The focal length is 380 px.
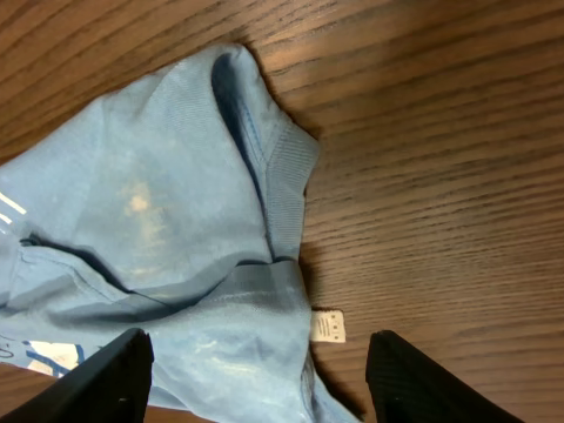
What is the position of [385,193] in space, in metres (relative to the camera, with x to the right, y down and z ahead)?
(0.046, -0.008, 0.172)

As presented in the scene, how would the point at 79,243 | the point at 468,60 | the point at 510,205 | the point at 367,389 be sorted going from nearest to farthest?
the point at 468,60 < the point at 510,205 < the point at 79,243 < the point at 367,389

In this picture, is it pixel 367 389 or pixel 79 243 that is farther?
pixel 367 389

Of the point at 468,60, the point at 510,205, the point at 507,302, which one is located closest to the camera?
the point at 468,60

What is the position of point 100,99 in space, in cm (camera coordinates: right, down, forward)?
(-8.5, -5.3, 17.2)

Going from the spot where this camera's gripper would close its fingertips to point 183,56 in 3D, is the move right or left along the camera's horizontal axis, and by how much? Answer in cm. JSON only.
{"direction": "left", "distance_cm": 3.5}

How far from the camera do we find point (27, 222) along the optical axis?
22.2 centimetres

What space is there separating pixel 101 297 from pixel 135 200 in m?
0.077

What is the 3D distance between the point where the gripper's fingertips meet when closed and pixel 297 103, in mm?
103

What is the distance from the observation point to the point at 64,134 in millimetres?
185

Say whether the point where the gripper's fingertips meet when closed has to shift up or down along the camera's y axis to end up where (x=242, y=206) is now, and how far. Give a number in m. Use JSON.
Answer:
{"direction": "up", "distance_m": 0.037}

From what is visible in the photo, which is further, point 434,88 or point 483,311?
point 483,311

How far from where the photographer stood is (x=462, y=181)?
0.534 ft

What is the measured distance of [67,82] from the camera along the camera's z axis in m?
0.175

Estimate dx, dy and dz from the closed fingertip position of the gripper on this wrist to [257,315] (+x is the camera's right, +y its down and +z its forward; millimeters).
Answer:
(-7, 21, 109)

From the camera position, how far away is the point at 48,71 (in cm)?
17.3

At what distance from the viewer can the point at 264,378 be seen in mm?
238

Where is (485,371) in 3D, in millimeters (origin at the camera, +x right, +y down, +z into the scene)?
(112, 88, 216)

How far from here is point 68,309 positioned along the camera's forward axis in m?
0.238

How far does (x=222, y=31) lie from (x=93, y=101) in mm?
73

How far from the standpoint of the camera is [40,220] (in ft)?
0.721

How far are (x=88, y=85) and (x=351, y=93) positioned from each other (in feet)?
0.397

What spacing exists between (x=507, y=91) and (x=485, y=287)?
9.3 cm

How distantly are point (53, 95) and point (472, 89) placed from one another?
0.612 feet

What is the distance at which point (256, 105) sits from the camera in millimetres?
159

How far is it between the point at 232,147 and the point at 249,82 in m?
0.028
